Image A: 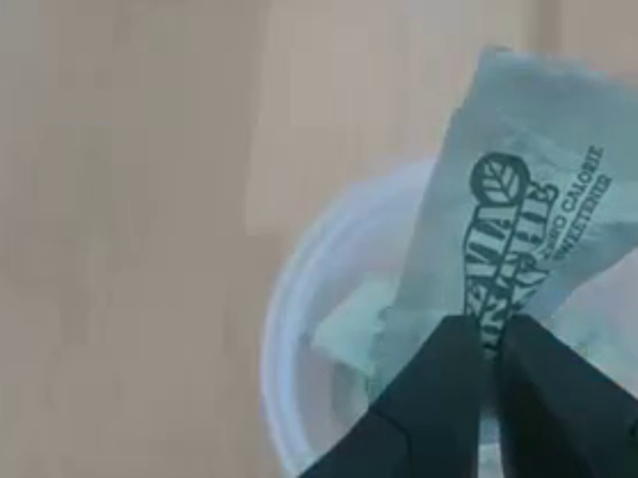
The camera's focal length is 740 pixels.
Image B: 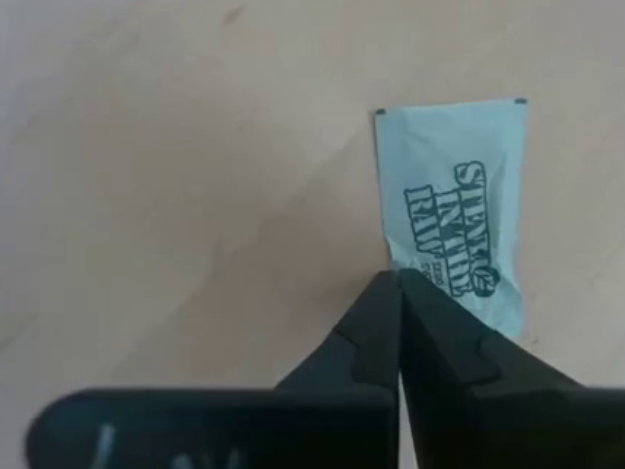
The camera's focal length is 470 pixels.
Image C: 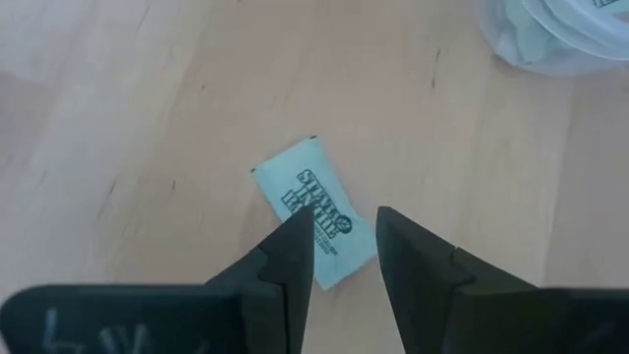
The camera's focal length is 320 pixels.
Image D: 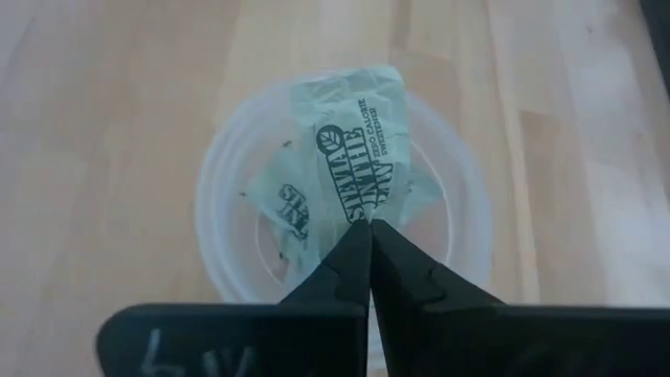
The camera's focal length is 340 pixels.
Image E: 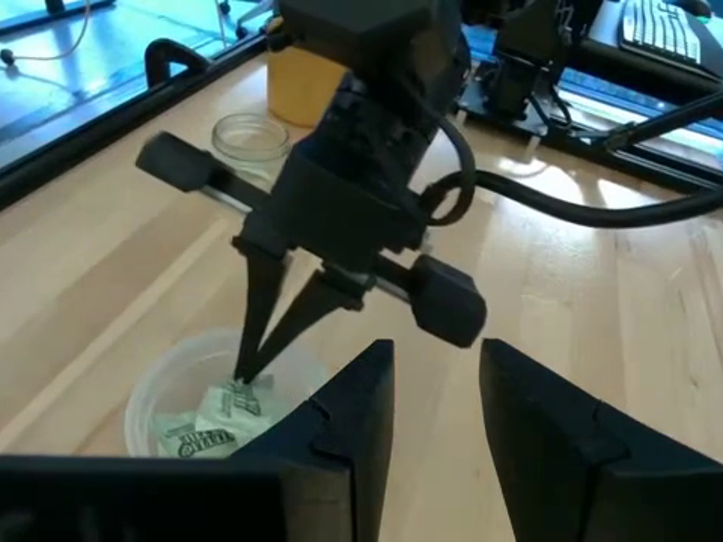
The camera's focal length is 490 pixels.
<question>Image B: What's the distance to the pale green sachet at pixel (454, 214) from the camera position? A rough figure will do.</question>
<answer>102 millimeters</answer>
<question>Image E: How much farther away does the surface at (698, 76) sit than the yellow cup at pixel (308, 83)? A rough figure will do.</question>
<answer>266 millimeters</answer>
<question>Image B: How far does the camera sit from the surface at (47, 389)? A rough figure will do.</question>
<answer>87 millimeters</answer>
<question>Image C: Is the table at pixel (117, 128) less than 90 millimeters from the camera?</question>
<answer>no</answer>
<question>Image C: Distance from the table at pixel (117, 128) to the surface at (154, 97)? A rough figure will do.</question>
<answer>21 millimeters</answer>
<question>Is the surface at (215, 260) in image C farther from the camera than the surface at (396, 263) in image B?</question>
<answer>yes</answer>
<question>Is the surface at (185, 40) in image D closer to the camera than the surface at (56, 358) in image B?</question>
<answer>no</answer>
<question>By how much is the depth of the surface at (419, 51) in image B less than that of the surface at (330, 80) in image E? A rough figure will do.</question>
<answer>456 millimeters</answer>
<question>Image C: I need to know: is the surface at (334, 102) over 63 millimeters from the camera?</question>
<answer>yes</answer>
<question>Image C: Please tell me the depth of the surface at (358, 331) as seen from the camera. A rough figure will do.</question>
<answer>136 millimeters</answer>
